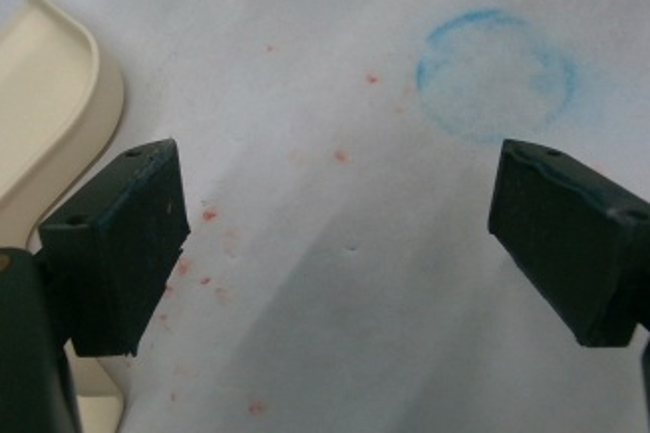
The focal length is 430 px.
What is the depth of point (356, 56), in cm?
14.6
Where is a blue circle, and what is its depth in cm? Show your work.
Position in the image: (495, 80)
Edge pixels: (426, 47), (559, 113)
Span in pixels = √((559 - 426)² + (113 - 47)²) = 148 px
Real span ≈ 4.5 cm
Distance from the camera = focal length · real span / span in pixels = 430 · 4.5 / 148 = 13.1 cm
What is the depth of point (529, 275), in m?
0.087
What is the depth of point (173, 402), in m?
0.117
